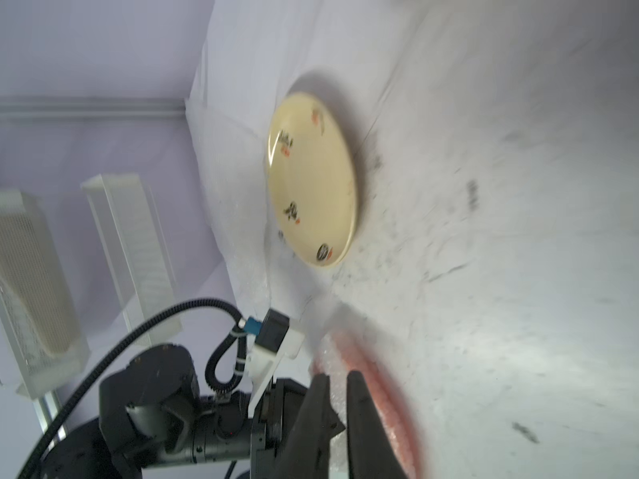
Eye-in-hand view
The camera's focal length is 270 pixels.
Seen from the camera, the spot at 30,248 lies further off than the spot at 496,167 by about 37.3 cm.
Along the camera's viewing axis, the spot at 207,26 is 44.4 cm out.
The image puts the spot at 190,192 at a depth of 74.6 cm.
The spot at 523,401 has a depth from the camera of 14.8 cm.
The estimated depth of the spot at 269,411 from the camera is 27.8 cm.
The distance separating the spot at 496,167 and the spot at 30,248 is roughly 70.8 cm.
